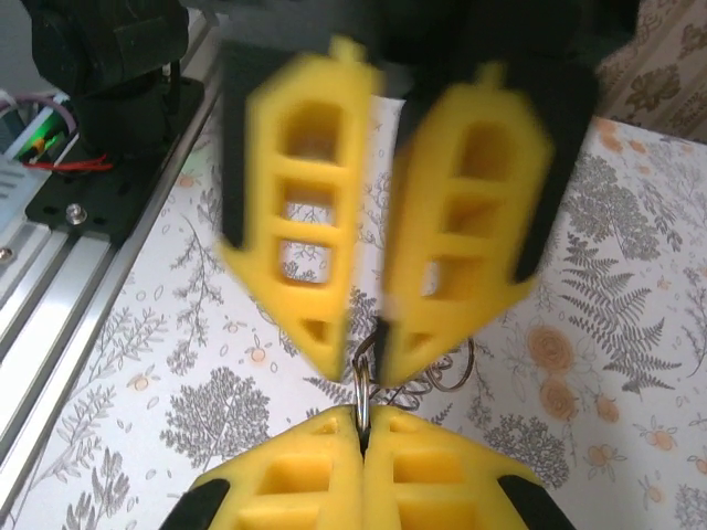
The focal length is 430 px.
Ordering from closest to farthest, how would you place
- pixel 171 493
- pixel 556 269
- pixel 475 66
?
pixel 475 66
pixel 171 493
pixel 556 269

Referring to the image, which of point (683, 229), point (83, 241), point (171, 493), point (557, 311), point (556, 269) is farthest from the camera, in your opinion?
point (683, 229)

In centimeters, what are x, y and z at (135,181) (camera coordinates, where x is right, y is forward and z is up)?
(-17.3, 33.5, 6.5)

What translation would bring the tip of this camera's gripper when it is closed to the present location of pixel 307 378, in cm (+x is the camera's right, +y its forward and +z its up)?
(-3.4, 19.2, -3.9)

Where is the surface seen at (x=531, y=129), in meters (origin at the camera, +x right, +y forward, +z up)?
(0.030, 0.074, 0.023)

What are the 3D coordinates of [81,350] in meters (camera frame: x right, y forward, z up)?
(-0.172, 0.267, -0.054)

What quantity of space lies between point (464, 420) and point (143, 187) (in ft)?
0.97

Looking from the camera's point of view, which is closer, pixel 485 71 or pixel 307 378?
pixel 485 71

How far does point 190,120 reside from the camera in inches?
15.69

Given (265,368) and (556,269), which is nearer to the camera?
(265,368)

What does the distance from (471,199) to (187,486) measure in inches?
9.37

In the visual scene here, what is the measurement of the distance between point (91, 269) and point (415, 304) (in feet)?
0.95

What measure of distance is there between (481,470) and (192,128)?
403 mm

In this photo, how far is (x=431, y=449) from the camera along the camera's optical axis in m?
0.07

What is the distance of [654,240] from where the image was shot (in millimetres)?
440

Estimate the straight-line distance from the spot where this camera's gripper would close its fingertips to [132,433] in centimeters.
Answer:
21.0

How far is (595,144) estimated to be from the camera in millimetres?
520

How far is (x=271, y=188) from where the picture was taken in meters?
0.07

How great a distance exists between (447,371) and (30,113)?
408 mm

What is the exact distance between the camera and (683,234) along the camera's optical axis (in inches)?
17.89

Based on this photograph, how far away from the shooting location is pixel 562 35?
69mm

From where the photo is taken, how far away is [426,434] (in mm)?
75

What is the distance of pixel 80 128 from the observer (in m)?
0.33

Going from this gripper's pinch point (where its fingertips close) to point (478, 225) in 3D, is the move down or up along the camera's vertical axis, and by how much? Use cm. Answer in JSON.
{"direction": "up", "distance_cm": 4.3}

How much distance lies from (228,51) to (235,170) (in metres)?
0.02

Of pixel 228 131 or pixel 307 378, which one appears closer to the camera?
pixel 228 131

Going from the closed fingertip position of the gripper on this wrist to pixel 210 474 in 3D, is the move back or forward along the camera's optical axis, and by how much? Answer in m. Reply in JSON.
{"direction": "back", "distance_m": 0.029}
